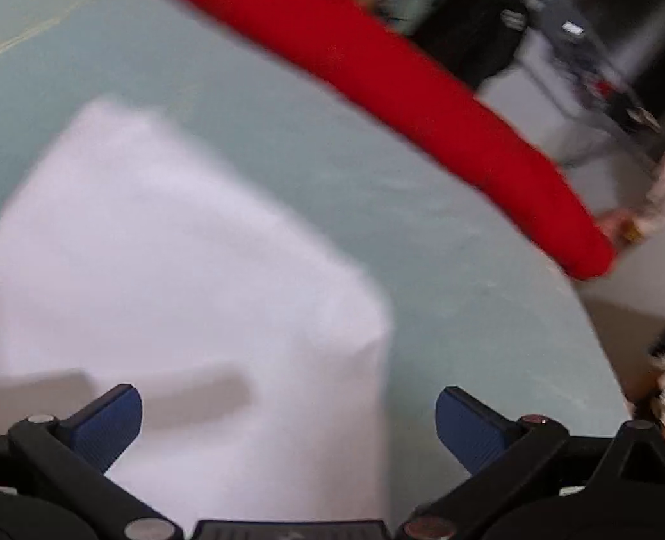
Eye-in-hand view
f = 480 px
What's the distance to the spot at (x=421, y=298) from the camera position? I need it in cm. 47.0
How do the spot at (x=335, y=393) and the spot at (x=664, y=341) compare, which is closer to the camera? spot at (x=335, y=393)
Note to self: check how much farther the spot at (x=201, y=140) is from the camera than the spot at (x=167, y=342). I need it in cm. 14.7
